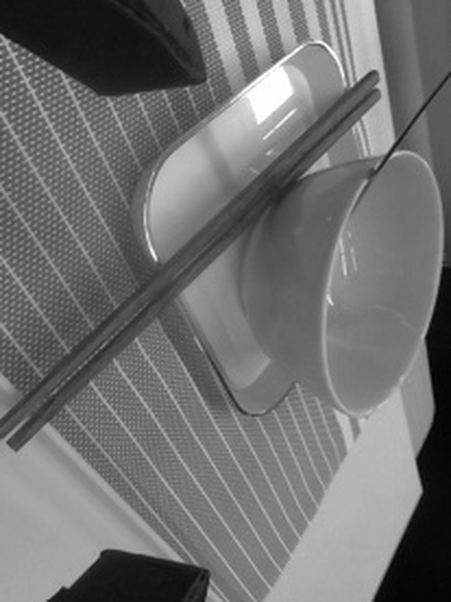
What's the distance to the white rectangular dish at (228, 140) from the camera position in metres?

0.21

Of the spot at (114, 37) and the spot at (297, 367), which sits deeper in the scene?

spot at (297, 367)

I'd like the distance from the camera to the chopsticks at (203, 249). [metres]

0.19

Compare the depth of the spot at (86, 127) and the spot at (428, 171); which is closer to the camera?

spot at (86, 127)

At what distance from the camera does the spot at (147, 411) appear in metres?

0.21

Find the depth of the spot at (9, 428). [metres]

0.15

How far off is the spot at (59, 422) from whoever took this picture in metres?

0.18

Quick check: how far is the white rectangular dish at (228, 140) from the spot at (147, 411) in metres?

0.13

